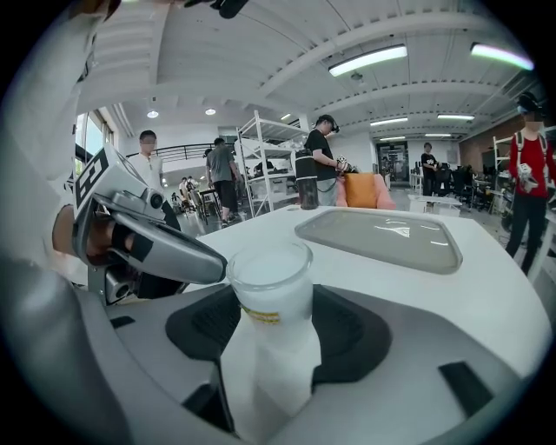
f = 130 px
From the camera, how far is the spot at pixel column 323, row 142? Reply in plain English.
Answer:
1.32 m from the camera.
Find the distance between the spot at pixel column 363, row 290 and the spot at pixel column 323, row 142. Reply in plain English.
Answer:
About 1.59 m.
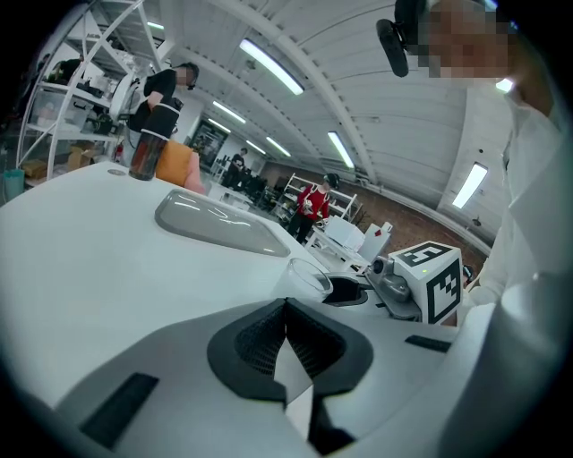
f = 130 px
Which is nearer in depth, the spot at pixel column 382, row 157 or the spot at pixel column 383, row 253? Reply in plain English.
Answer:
Going with the spot at pixel column 382, row 157.
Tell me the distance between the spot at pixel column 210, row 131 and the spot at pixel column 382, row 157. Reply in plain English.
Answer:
It comes to 6.19 m.
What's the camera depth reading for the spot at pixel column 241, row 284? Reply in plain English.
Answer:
It's about 0.20 m away.
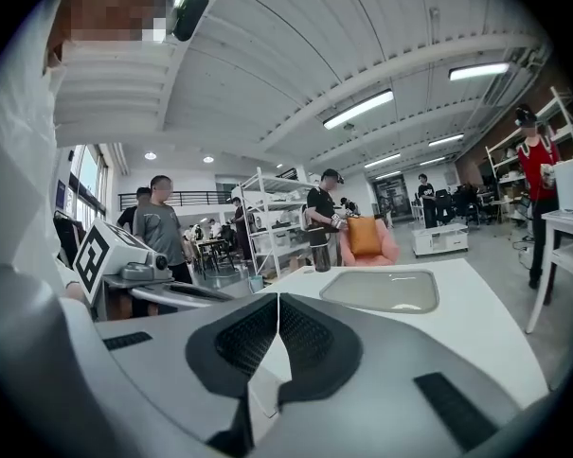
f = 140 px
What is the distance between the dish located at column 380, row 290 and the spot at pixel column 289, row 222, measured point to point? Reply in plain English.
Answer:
Close to 2.15 m.
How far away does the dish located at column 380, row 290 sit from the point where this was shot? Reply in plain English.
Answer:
The depth is 0.41 m.
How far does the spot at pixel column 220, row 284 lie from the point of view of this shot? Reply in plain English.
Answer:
Around 2.43 m.
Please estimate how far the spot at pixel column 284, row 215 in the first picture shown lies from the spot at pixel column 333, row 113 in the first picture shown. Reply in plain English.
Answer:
Estimated: 4.81 m.
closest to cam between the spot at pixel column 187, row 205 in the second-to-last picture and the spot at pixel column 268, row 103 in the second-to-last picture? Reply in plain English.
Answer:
The spot at pixel column 187, row 205 in the second-to-last picture is closest.
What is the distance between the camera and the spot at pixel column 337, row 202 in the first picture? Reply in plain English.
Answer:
Around 1.47 m.
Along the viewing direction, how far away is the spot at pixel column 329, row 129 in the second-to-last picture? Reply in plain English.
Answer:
Roughly 2.84 m from the viewpoint.
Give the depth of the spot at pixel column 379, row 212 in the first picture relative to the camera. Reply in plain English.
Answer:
0.38 m or so.
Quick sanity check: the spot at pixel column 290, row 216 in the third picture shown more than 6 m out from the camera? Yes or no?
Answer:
No.
